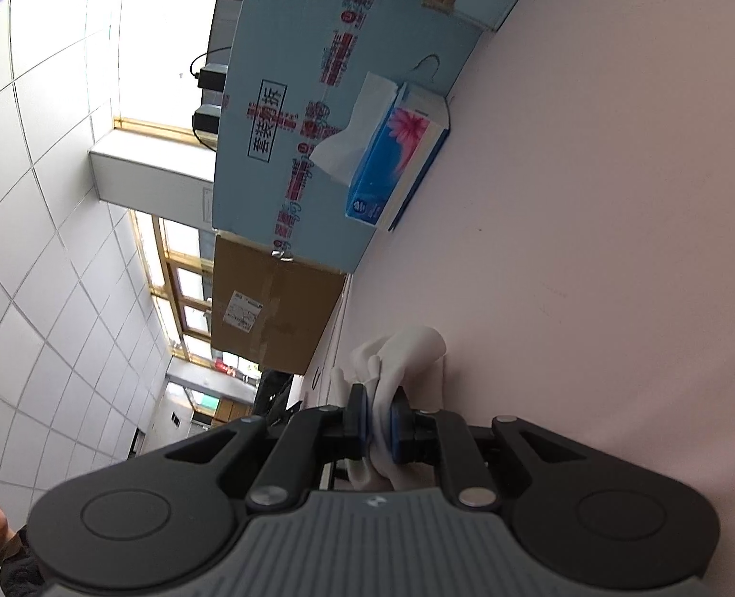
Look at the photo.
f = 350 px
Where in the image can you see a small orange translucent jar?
not in the image
Estimate how far from the lens the crumpled white tissue at (399, 358) is. Round it. Don't use digits.
twelve centimetres
